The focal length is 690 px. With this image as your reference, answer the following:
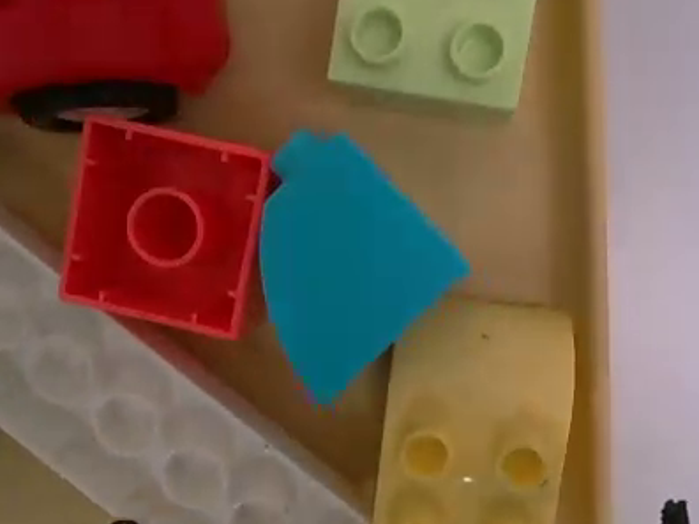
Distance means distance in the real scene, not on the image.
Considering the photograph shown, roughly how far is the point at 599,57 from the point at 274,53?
0.203 ft

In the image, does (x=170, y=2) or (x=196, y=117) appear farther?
(x=196, y=117)

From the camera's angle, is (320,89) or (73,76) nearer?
(73,76)

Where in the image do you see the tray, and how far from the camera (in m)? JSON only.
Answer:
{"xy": [592, 270], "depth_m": 0.132}

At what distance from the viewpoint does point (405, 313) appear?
106 millimetres

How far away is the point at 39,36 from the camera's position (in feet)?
0.374

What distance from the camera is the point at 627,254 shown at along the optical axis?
5.26 inches

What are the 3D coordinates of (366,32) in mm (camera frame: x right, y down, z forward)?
(3, -38, 116)

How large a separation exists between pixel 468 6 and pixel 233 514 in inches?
3.98

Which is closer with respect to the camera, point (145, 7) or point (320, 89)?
point (145, 7)

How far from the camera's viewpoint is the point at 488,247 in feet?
0.440

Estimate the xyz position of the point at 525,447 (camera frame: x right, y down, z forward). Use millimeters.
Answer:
(30, 32, 115)

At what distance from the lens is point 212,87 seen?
13.9 centimetres

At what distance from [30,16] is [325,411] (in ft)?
0.286

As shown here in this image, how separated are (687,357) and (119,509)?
0.117 m

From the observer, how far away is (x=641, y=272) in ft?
0.438

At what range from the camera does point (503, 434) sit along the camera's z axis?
117 millimetres

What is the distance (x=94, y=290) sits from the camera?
122 mm
